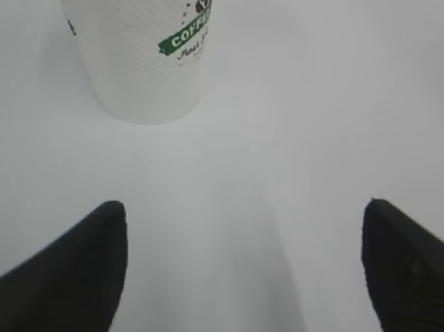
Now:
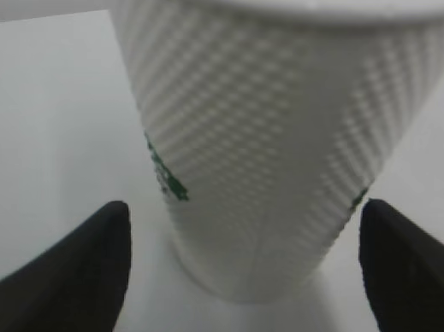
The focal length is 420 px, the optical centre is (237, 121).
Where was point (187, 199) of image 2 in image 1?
[75, 33]
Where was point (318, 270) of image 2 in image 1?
[185, 116]
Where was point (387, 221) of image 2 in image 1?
on the gripper
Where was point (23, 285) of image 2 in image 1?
on the gripper
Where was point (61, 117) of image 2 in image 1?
[55, 11]
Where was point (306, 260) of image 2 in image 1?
[155, 91]
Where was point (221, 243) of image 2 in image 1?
[98, 66]
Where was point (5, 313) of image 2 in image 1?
on the gripper
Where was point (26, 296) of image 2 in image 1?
on the gripper
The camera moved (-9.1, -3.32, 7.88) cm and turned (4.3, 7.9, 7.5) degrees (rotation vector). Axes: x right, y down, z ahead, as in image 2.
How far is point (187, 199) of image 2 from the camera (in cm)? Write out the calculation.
Match in image 1: (75, 33)
Lens distortion: small
Corrected for the turn = (75, 33) rotated by (-4.3, -7.9, -7.5) degrees = (-2, 88)
Disparity in x = -2 - 187 = -189 px
Pixels from centre = -2 - 237 = -239 px
Depth = (focal length × move right - pixels from centre × move ahead) / disparity = (420 × (-9.1) - (-239) × 7.88) / (-189) = (-3822 - (-1883.32)) / (-189) = -1938.68 / (-189) = 10.3 cm
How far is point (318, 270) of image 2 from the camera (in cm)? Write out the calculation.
Match in image 1: (185, 116)
Lens distortion: small
Corrected for the turn = (185, 116) rotated by (-4.3, -7.9, -7.5) degrees = (127, 159)
Disparity in x = 127 - 318 = -191 px
Pixels from centre = 127 - 237 = -110 px
Depth = (focal length × move right - pixels from centre × move ahead) / disparity = (420 × (-9.1) - (-110) × 7.88) / (-191) = (-3822 - (-866.8)) / (-191) = -2955.2 / (-191) = 15.5 cm
